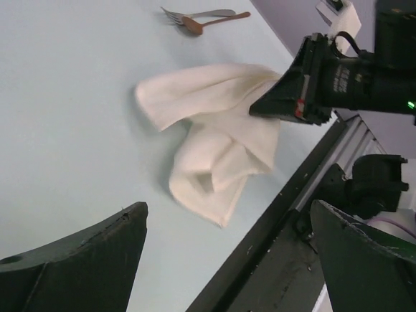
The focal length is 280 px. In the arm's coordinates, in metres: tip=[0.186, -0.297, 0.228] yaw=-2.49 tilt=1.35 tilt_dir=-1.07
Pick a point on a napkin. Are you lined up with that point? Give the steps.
Napkin: pixel (228, 136)
Going straight down, the gripper lands at: (129, 257)
Offset right in the image ≈ 0.092 m
Offset up in the image ≈ 0.154 m
Image right, in the arm's axes = (cos(yaw), sin(yaw)) = (cos(-2.49), sin(-2.49)) = (-0.795, -0.606)
Image up, in the arm's axes = (-sin(yaw), cos(yaw)) = (0.606, -0.795)
Move = offset right × image right + offset up × image up = 0.092 × (-0.795, -0.606) + 0.154 × (0.606, -0.795) = (0.020, -0.178) m
Target = tip + move = (0.186, -0.297) + (0.020, -0.178) = (0.206, -0.475) m
Length of the move = √(0.020² + (-0.178)²) = 0.179 m
Lined up (within 0.02 m)? 0.179 ≥ 0.02, so no
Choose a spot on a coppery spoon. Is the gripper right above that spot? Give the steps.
Coppery spoon: pixel (192, 27)
Going straight down, the gripper lands at: (129, 257)
Offset right in the image ≈ 0.048 m
Offset up in the image ≈ 0.390 m
Image right, in the arm's axes = (cos(yaw), sin(yaw)) = (cos(-2.49), sin(-2.49)) = (-0.795, -0.606)
Image up, in the arm's axes = (-sin(yaw), cos(yaw)) = (0.606, -0.795)
Move = offset right × image right + offset up × image up = 0.048 × (-0.795, -0.606) + 0.390 × (0.606, -0.795) = (0.198, -0.339) m
Target = tip + move = (0.186, -0.297) + (0.198, -0.339) = (0.384, -0.636) m
Length of the move = √(0.198² + (-0.339)²) = 0.393 m
Lined up (within 0.02 m)? 0.393 ≥ 0.02, so no
